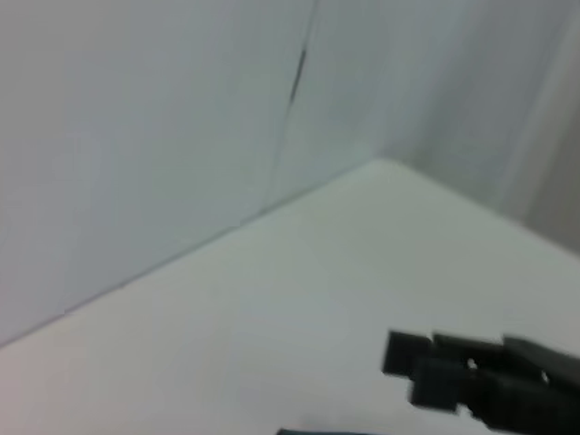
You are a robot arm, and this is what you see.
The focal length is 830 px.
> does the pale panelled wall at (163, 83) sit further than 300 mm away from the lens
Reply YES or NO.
YES
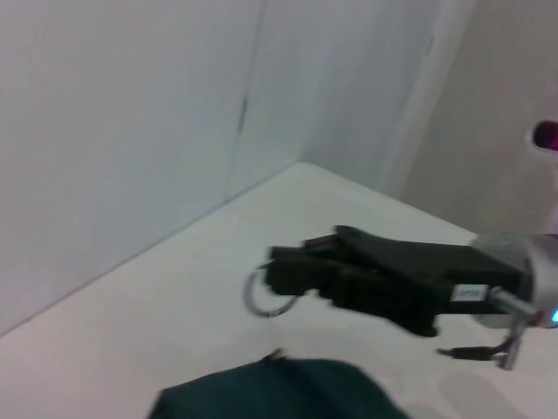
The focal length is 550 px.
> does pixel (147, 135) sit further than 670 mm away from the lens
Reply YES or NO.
NO
